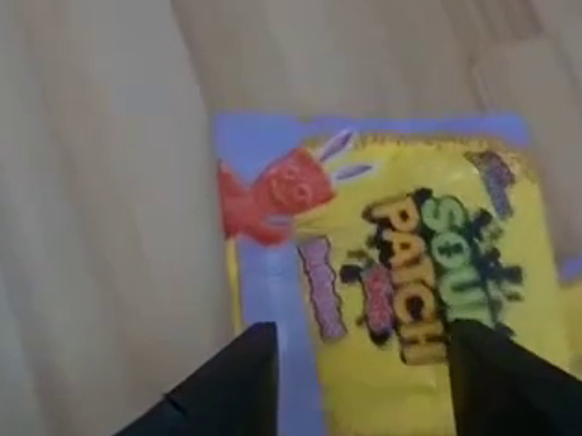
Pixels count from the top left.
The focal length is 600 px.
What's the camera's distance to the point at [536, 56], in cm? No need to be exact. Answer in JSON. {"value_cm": 16}
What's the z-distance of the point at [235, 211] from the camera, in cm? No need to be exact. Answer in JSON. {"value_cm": 14}
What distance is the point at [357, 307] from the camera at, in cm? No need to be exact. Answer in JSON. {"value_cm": 13}
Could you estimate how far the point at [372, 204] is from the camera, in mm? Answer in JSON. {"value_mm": 141}
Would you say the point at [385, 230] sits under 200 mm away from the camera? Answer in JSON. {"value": true}
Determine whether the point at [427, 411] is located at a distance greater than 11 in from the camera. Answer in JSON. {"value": false}
